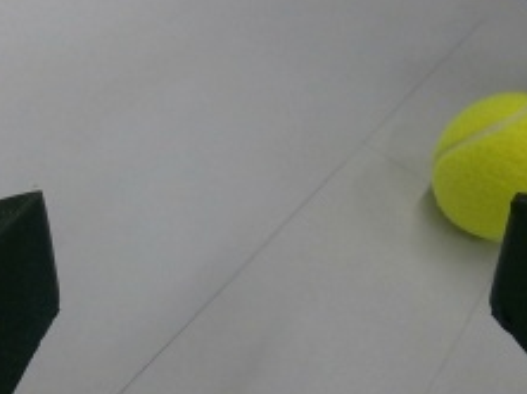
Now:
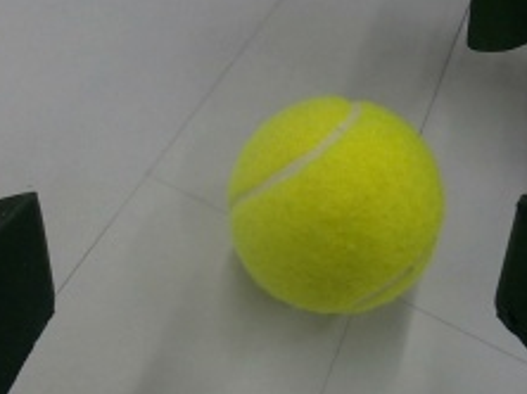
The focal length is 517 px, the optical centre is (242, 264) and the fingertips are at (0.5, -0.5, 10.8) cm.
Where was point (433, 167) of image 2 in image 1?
out of view
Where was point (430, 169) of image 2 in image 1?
out of view
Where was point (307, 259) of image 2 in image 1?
[496, 186]
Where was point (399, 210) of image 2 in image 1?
out of view
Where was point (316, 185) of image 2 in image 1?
[511, 137]
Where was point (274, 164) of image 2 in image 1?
[480, 125]
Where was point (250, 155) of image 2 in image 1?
[462, 120]
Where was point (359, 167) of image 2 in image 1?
out of view
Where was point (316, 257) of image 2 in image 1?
[504, 184]
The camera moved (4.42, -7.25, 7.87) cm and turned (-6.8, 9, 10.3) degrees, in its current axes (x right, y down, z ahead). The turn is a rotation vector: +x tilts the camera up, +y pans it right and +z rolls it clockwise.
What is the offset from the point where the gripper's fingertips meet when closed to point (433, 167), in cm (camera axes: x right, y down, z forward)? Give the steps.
In image 1: out of view, so can't triangulate
Estimated depth ~ 15.3 cm
Right of the camera = (x - centre x) * depth / focal length = (433 - 242) * 15.3 / 517 = 5.7 cm
Down from the camera = (y - centre y) * depth / focal length = (167 - 264) * 15.3 / 517 = -2.9 cm
Offset = (right, down, depth) - fingertips = (5.7, -2.9, 15.3) - (0.5, -0.5, 10.8) = (5.2, -2.4, 4.5) cm
Would the fingertips close on that exact spot? no
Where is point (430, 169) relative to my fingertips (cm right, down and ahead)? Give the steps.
In image 1: out of view, so can't triangulate
Estimated depth ~ 15.1 cm
Right of the camera = (x - centre x) * depth / focal length = (430 - 242) * 15.1 / 517 = 5.5 cm
Down from the camera = (y - centre y) * depth / focal length = (169 - 264) * 15.1 / 517 = -2.8 cm
Offset = (right, down, depth) - fingertips = (5.5, -2.8, 15.1) - (0.5, -0.5, 10.8) = (5.0, -2.3, 4.3) cm
Would the fingertips close on that exact spot? no
